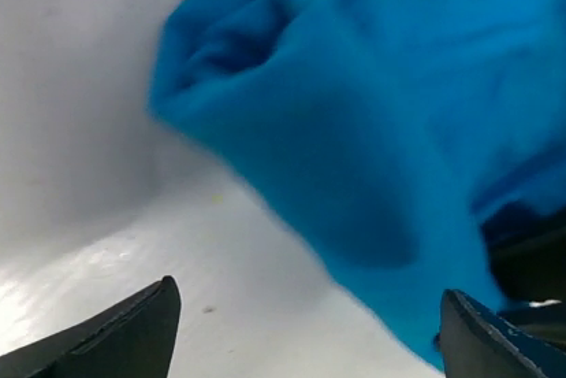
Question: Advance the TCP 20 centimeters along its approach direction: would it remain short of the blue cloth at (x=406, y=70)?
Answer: No.

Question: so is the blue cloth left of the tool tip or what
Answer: No.

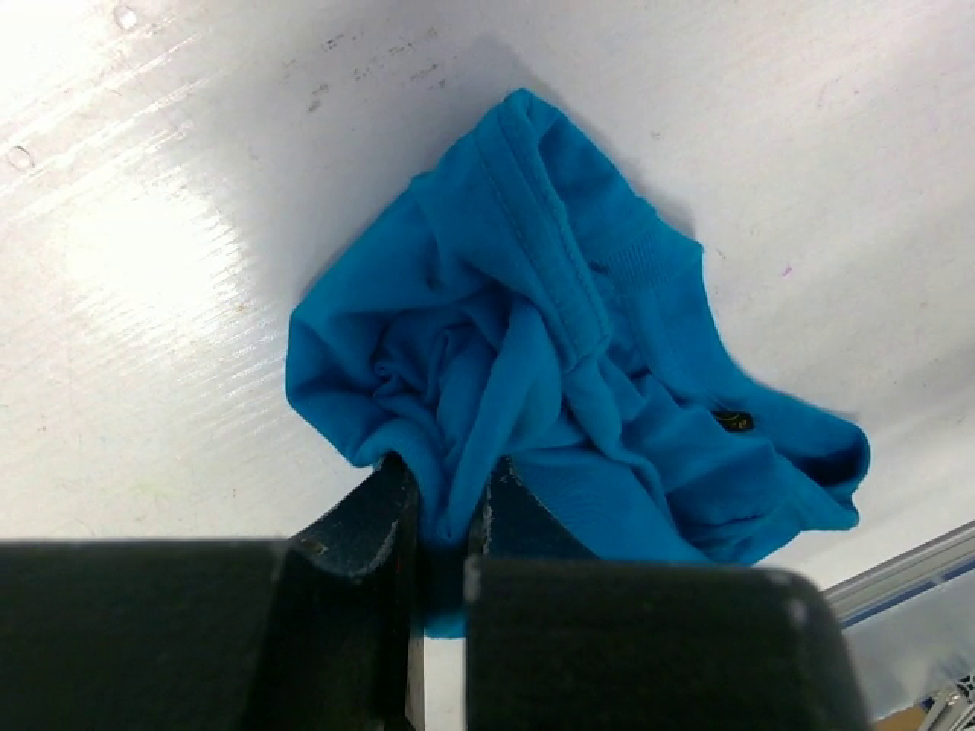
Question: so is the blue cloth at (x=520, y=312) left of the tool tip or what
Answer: No.

